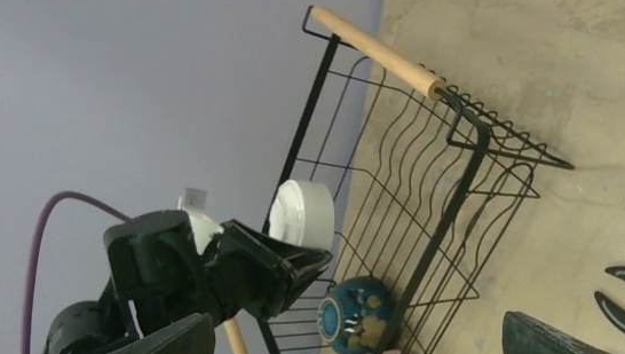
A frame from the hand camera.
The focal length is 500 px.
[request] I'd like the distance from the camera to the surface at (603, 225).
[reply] 44.4 cm
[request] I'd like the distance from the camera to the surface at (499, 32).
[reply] 59.3 cm
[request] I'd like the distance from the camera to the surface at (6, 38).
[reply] 63.0 cm
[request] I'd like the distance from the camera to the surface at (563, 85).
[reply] 50.2 cm
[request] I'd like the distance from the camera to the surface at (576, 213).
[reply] 47.0 cm
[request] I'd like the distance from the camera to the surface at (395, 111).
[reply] 75.9 cm
